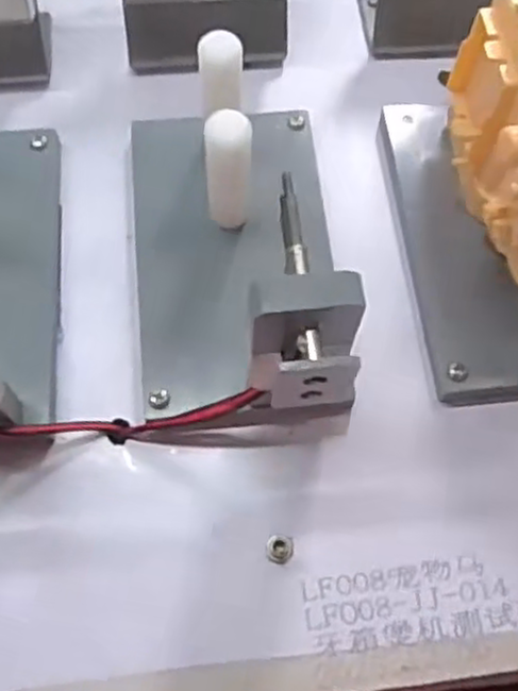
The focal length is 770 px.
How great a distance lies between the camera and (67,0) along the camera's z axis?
1.068ft

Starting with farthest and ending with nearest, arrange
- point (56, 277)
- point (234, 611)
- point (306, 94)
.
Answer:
point (306, 94) → point (56, 277) → point (234, 611)

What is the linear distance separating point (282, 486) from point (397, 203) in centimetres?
11.5

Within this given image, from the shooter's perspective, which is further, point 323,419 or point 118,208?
point 118,208

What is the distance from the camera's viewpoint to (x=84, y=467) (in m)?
0.253

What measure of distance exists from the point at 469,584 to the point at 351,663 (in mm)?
44

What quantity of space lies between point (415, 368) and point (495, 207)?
0.207ft

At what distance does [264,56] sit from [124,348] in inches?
5.32

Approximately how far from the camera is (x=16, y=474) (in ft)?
0.817

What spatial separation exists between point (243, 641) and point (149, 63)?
221mm

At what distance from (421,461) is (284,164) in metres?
0.119

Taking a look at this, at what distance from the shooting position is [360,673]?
232 millimetres

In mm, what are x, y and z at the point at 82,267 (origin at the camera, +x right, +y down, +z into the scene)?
(-64, -29, 280)

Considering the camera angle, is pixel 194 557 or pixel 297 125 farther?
pixel 297 125

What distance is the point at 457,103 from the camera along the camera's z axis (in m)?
0.280

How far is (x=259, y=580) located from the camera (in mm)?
241

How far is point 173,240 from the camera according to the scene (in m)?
0.273

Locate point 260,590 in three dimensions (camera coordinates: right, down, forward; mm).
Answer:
(0, 74, 240)

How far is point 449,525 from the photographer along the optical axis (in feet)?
0.818

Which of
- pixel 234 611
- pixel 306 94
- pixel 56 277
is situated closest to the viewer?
pixel 234 611

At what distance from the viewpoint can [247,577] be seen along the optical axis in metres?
0.241

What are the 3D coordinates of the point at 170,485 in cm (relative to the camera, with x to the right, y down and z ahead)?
(-2.8, 4.5, 25.2)
